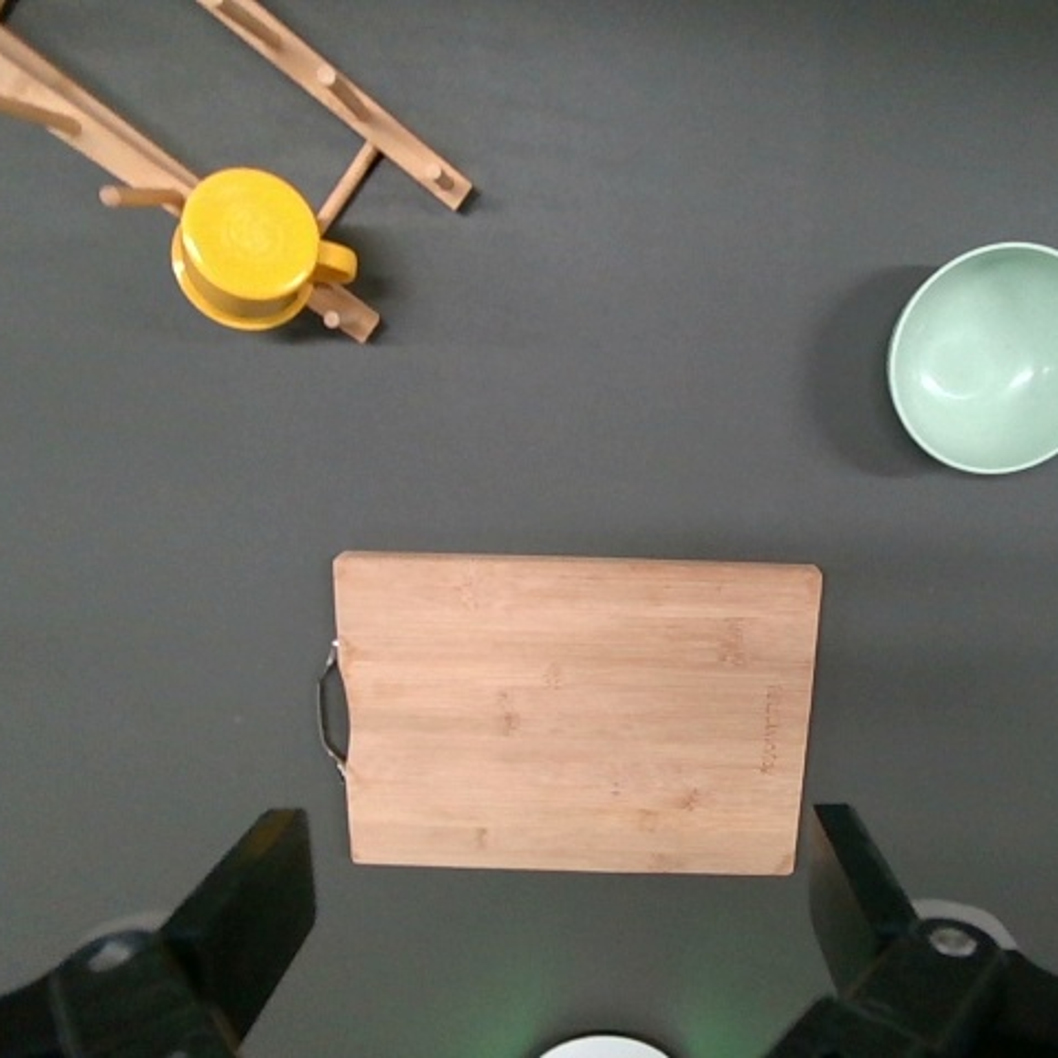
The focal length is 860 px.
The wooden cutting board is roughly 0.327 m across.
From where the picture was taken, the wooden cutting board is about 0.607 m away.
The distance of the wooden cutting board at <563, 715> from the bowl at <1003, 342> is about 0.386 m.
